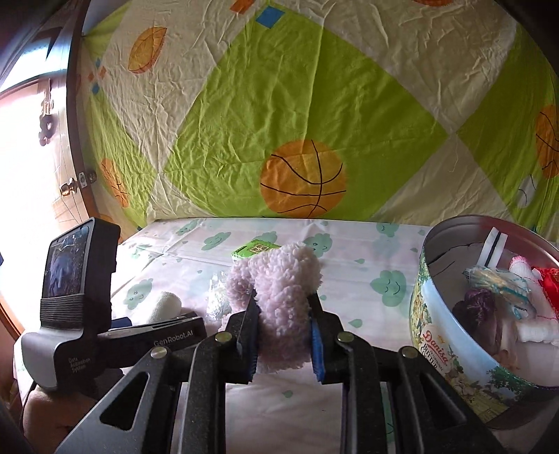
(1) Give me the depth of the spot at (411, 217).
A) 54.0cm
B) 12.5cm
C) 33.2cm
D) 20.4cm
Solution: C) 33.2cm
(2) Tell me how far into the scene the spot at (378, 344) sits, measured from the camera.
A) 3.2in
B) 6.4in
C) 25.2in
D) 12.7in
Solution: B) 6.4in
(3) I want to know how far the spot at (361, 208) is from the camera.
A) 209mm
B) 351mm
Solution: B) 351mm
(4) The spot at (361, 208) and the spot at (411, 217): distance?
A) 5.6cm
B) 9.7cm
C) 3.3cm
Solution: B) 9.7cm
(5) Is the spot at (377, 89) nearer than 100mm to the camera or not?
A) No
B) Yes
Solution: A) No
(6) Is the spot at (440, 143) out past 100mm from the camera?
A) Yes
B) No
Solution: A) Yes
